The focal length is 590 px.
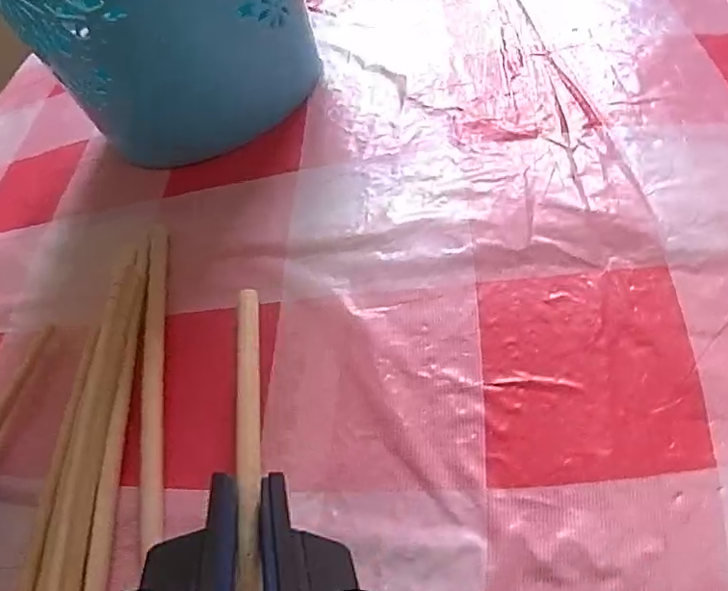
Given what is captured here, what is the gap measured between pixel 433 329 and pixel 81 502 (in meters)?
0.103

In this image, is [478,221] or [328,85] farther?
[328,85]

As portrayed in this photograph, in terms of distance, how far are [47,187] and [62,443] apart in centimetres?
14.1

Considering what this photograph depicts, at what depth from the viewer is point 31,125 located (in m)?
0.284

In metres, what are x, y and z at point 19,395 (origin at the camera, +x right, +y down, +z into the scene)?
(-0.112, 0.032, 0.169)

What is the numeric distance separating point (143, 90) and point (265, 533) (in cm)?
15.8

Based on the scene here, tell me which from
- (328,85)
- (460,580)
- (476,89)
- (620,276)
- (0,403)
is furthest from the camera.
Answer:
(328,85)

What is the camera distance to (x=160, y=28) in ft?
0.556

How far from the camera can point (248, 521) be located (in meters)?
0.117

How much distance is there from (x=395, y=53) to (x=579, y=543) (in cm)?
19.4

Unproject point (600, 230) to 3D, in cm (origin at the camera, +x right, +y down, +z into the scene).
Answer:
(6.7, -1.9, 15.6)

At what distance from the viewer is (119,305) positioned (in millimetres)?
179

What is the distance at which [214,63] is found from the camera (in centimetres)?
18.9

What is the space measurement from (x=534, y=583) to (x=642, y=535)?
0.083 feet

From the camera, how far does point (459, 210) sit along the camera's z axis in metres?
0.172

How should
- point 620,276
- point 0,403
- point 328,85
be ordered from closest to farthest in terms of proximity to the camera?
point 620,276, point 0,403, point 328,85

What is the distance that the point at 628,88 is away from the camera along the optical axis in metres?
0.188

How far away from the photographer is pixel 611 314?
141mm

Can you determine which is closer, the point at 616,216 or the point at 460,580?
the point at 460,580

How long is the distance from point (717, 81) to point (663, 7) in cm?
5.6

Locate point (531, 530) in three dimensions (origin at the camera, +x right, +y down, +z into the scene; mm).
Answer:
(37, 48, 115)

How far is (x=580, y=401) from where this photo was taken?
0.130 metres
